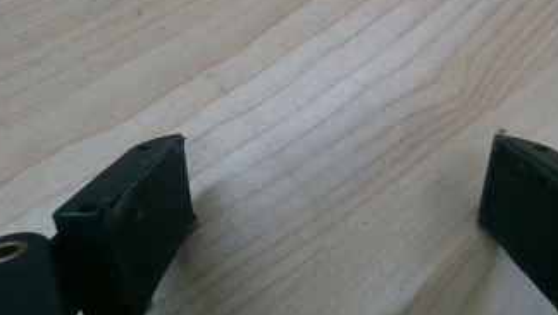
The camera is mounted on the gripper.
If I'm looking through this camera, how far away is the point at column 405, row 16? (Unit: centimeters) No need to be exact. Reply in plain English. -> The z-distance from the camera to the point at column 405, row 16 is 14 centimeters.
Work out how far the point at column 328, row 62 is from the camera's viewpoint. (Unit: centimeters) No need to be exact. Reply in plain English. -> Seen from the camera, the point at column 328, row 62 lies at a depth of 13 centimeters.
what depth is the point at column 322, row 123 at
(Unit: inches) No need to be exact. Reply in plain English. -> Relative to the camera, the point at column 322, row 123 sits at a depth of 5 inches.
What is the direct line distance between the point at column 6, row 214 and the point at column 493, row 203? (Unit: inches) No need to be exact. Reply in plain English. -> The point at column 493, row 203 lies at a distance from the point at column 6, row 214 of about 6 inches.
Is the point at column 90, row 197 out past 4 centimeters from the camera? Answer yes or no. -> Yes.
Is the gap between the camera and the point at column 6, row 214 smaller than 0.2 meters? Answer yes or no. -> Yes.
